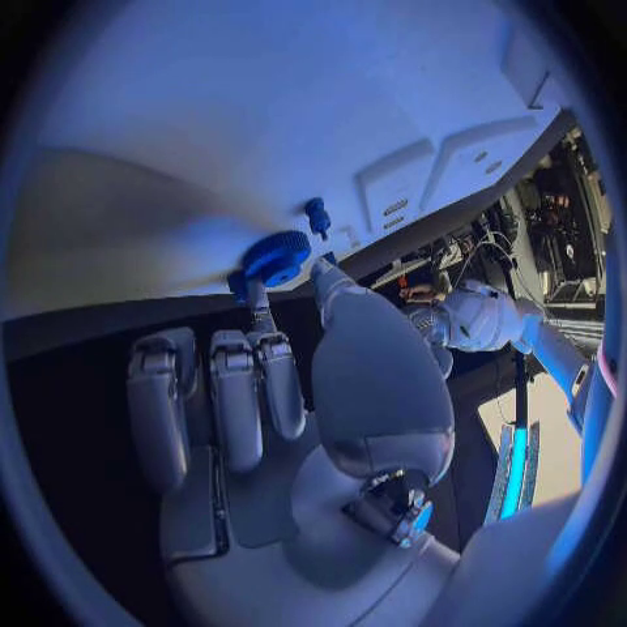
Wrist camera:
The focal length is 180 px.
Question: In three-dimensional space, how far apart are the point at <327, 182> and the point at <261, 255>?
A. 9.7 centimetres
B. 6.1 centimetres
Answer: B

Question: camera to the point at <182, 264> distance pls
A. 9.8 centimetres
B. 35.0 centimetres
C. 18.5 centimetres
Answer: A

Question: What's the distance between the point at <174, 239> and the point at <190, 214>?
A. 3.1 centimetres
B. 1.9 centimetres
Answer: B

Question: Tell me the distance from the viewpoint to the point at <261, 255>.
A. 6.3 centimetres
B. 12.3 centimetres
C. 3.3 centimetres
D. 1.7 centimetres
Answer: B

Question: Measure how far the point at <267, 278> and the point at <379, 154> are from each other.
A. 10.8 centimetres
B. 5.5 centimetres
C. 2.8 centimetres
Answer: A

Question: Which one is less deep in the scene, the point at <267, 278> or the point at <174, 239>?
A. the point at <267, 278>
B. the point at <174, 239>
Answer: B

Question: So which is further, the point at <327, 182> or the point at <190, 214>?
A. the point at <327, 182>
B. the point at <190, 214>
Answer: A

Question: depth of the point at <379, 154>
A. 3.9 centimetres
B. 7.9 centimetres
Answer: B

